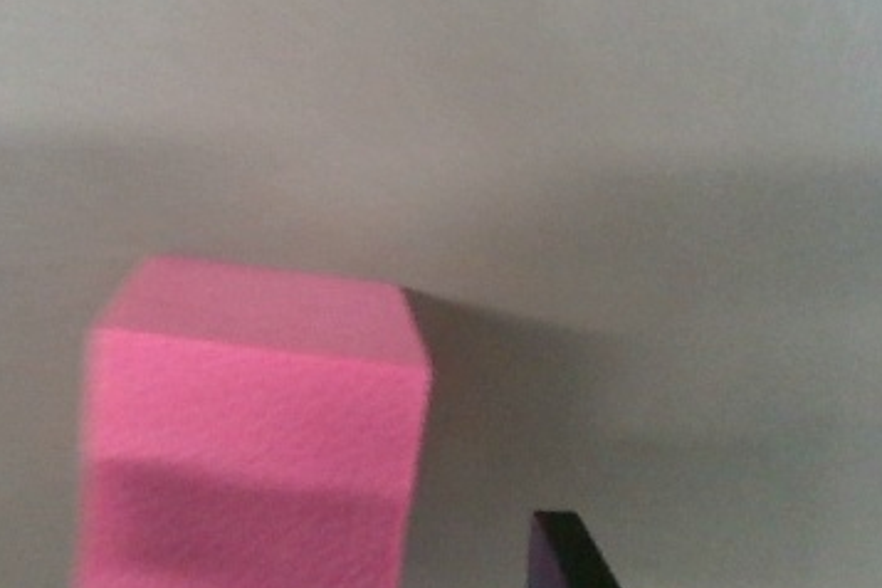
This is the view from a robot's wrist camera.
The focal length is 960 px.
Q: Find how much the crimson block at (248, 458) is above or below the end effector axis, per the wrist camera. Report lengths in cm.
A: up: 1.6 cm
Q: Distance of the crimson block at (248, 458) from the lens (cm)?
A: roughly 16.7 cm
